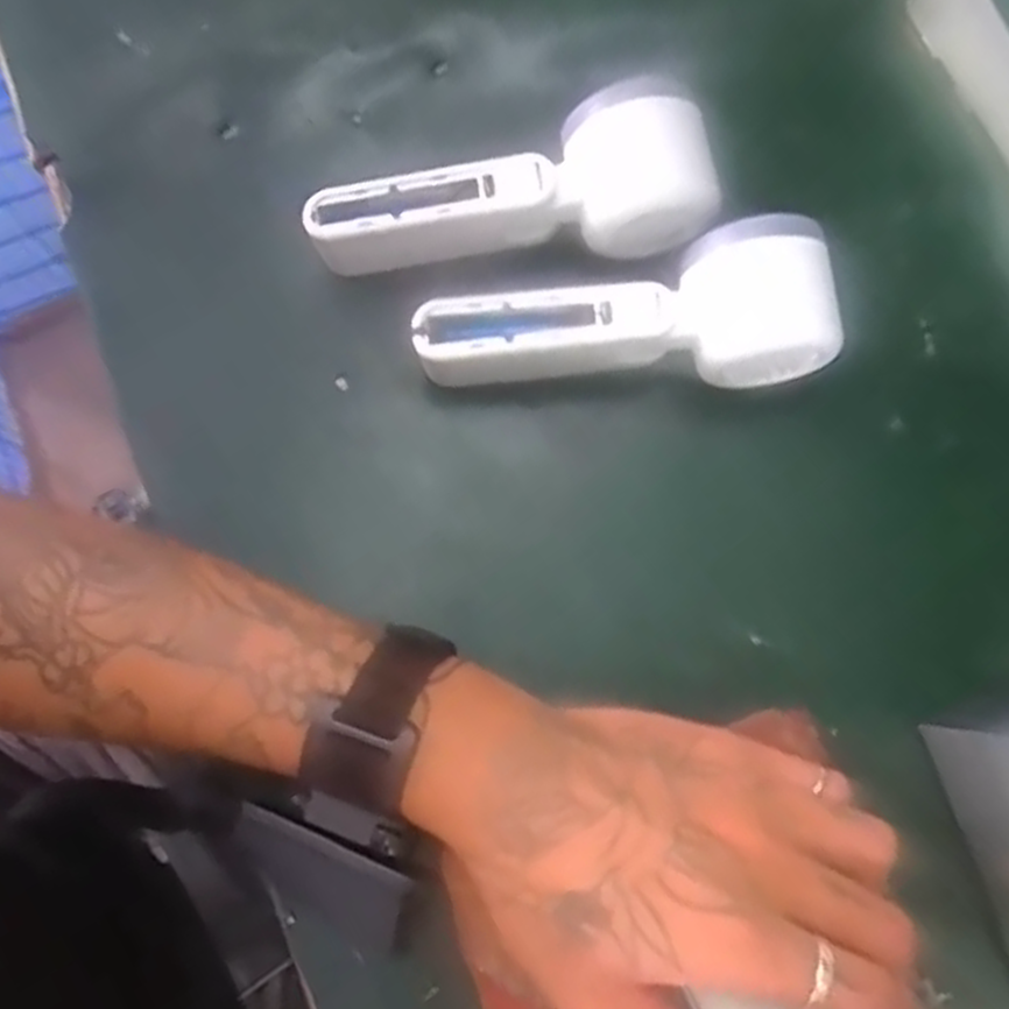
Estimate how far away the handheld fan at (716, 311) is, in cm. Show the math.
Opposite edges: (428, 376), (834, 275)
Physical span ≈ 16.8 cm
Apparent span = √((834 - 428)² + (376 - 275)²) = 418 px
Focal length ≈ 910 px
Depth = focal length · physical span / apparent span = 910 · 16.8 / 418 = 36.6 cm
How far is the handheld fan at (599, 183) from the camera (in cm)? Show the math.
Opposite edges: (335, 273), (708, 138)
Physical span ≈ 16.3 cm
Apparent span = √((708 - 335)² + (273 - 138)²) = 397 px
Depth = focal length · physical span / apparent span = 910 · 16.3 / 397 = 37.4 cm
